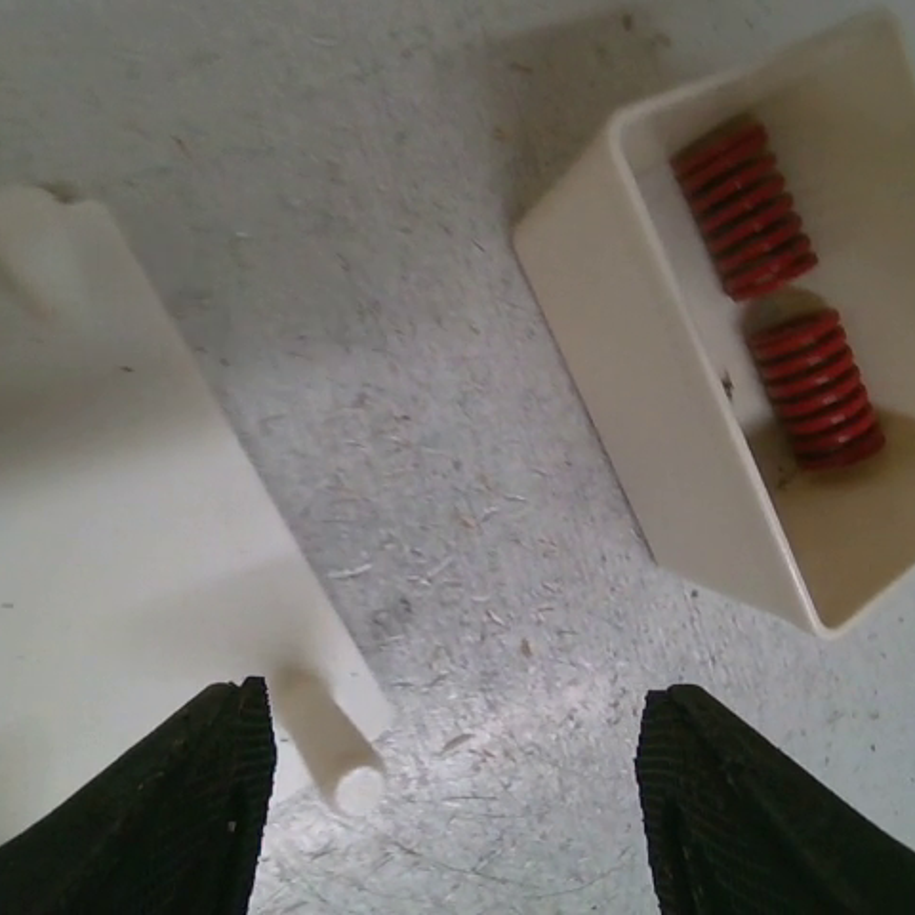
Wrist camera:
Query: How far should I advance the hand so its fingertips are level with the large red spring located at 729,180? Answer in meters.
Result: 0.188 meters.
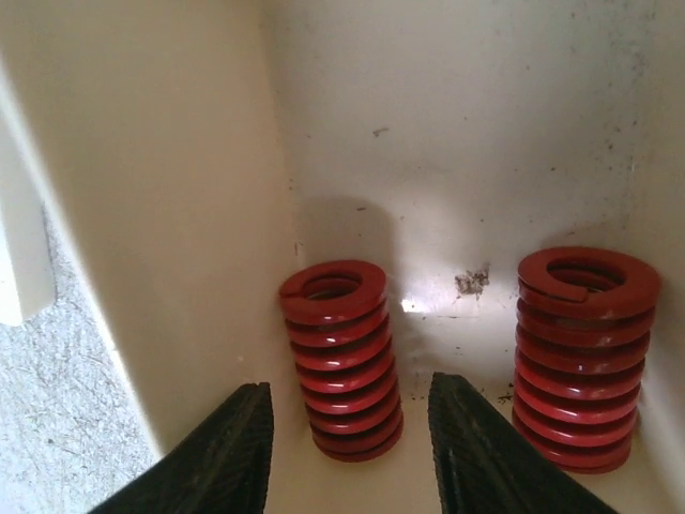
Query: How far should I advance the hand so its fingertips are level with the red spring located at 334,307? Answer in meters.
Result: 0.020 meters.
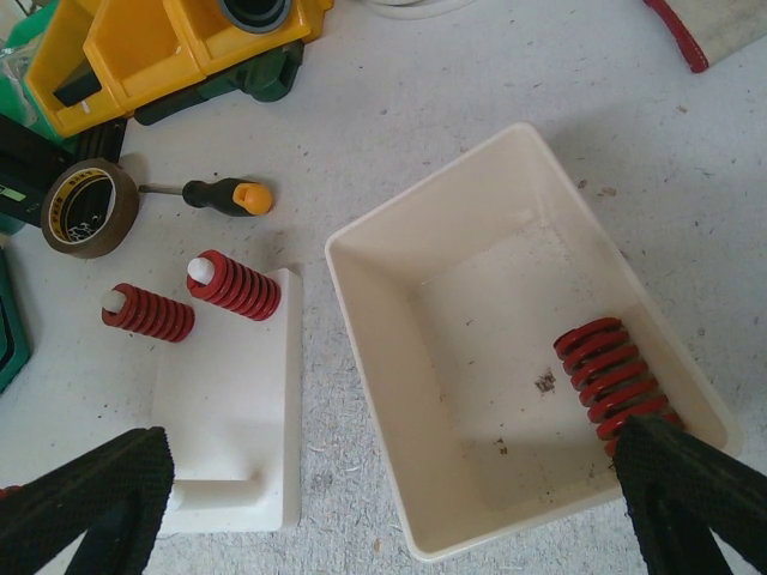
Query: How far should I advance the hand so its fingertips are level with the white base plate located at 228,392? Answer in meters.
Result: 0.162 meters.
